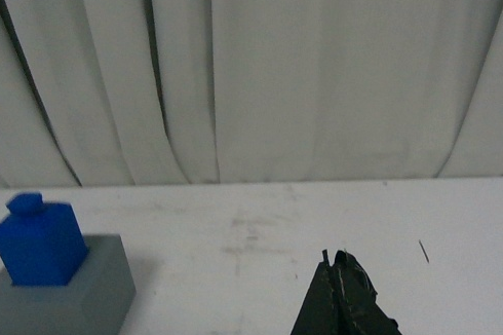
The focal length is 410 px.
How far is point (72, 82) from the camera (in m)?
0.508
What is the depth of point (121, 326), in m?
0.399
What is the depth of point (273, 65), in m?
0.501
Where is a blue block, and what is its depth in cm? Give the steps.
Position in the image: (38, 240)
Edges: (18, 195), (61, 285)
Apparent size = sqrt((61 - 18)^2 + (285 - 195)^2) = 100 px
True size: about 8.0 cm
Depth = focal length * true size / apparent size = 410 * 8.0 / 100 = 32.8 cm
